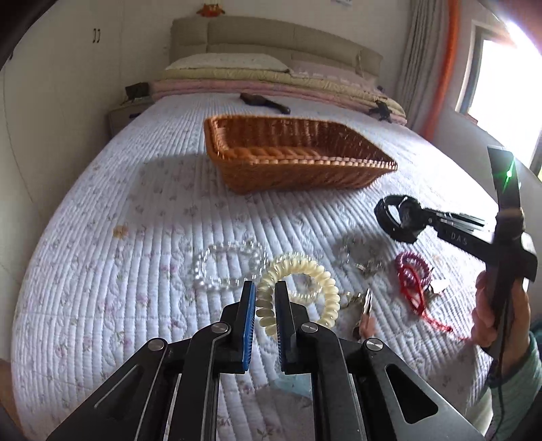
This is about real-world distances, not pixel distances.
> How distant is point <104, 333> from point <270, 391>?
Roughly 14.1 cm
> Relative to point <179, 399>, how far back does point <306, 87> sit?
Roughly 95.2 cm
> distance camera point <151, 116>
Roughly 52.2 cm
